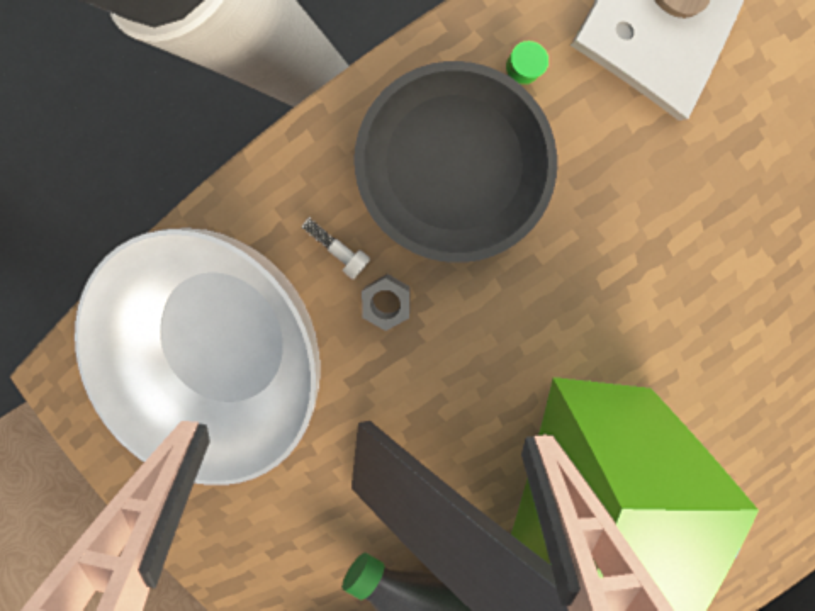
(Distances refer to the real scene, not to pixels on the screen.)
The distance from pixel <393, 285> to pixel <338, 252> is 0.035m.
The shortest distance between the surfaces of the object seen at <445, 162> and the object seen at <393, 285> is 0.022m.
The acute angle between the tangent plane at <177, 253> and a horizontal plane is 48 deg.
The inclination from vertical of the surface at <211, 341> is 90 deg.
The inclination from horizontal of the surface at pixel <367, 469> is 52 deg.
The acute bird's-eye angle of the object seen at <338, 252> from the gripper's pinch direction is 37 deg.
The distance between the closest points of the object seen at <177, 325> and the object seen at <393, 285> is 0.029m.
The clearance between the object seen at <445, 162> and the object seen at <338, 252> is 0.020m.
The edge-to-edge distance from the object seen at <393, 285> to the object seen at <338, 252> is 0.008m.
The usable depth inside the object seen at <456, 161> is 0.023m.
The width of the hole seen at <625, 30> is 0.011m.
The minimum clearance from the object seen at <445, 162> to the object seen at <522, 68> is 0.006m.
